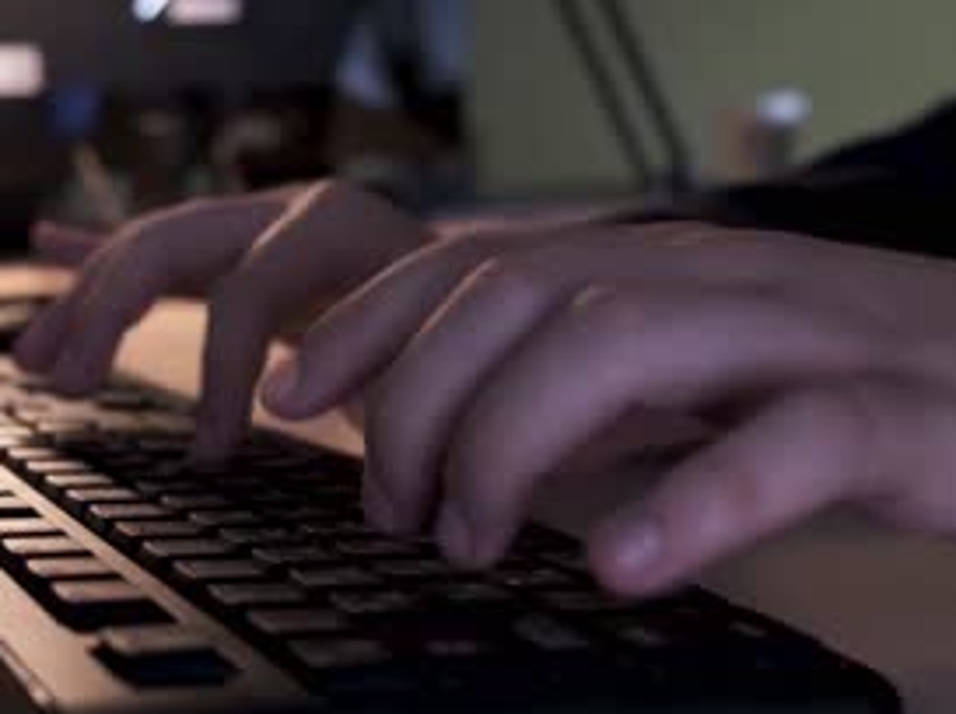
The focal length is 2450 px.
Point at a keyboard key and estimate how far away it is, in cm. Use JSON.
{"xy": [162, 656], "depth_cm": 27.2}
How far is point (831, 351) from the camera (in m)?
0.310
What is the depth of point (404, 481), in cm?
32.3
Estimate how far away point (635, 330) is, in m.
0.304
